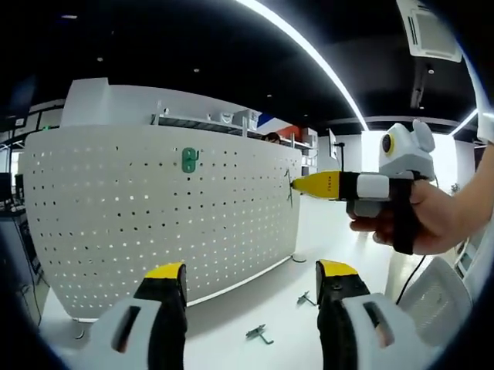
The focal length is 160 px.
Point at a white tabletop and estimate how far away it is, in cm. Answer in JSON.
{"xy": [254, 308], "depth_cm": 29.2}
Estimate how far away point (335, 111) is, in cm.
363.7
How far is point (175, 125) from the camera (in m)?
2.260
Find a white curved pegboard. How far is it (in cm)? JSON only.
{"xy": [161, 216], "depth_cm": 24.5}
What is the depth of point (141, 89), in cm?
189.9
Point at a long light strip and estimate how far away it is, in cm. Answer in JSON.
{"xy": [309, 53], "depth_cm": 142.4}
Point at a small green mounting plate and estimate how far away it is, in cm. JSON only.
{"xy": [190, 159], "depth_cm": 27.0}
